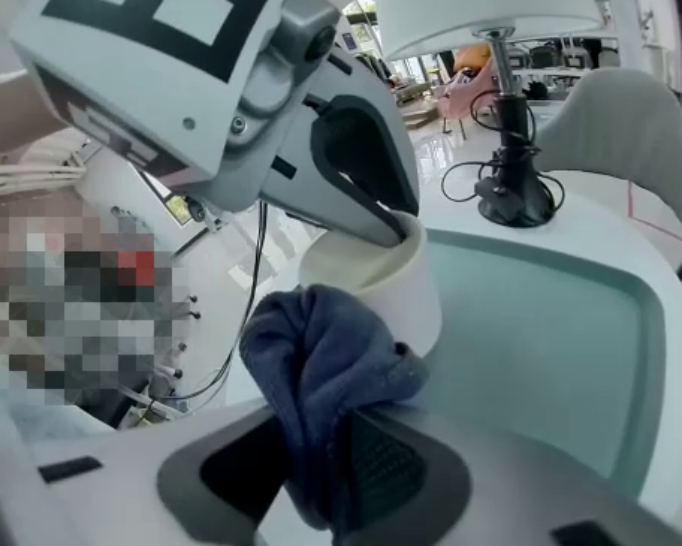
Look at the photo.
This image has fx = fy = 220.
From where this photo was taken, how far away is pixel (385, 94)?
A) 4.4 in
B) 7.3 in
A)
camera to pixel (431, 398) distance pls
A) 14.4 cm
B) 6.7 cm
A)
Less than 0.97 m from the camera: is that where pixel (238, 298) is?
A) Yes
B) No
B)
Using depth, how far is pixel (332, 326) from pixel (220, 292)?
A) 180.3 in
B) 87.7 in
B)
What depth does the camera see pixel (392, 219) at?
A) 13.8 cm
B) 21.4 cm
A)
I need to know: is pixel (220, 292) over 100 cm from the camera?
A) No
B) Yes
B)
